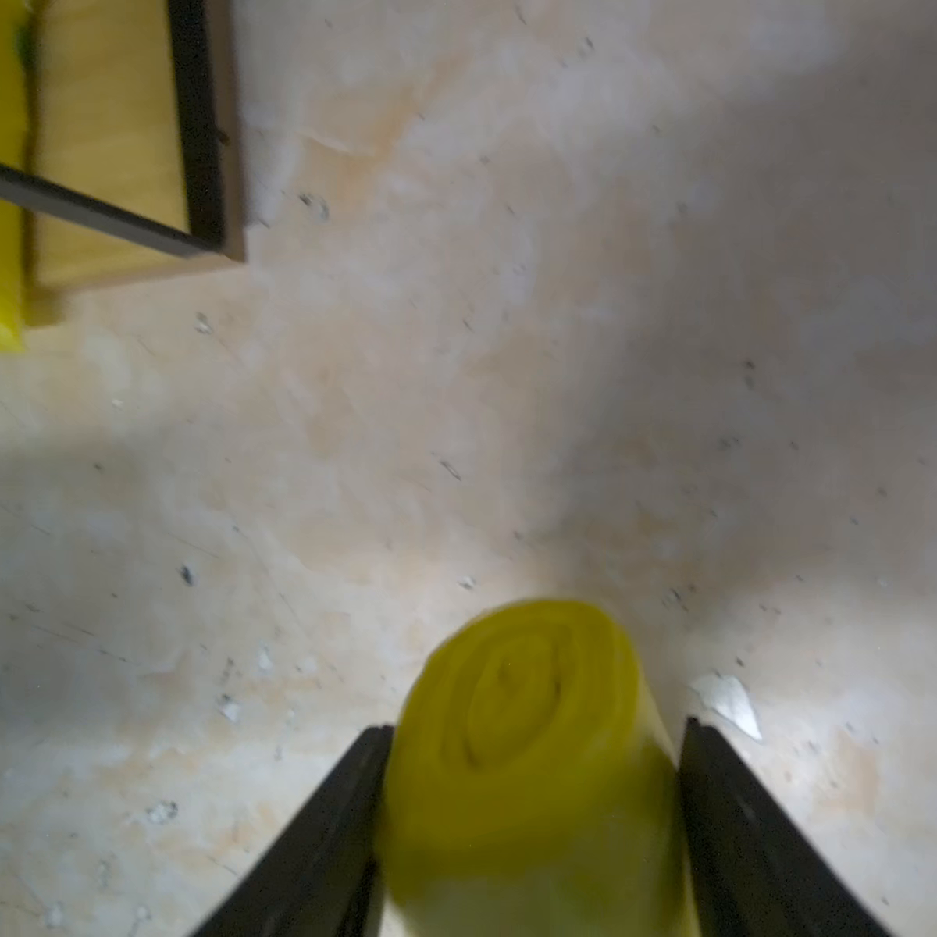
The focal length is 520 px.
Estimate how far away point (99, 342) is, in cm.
18.7
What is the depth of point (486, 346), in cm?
14.9
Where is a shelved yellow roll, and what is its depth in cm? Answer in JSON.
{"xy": [528, 834], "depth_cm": 6.9}
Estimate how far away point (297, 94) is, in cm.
16.0
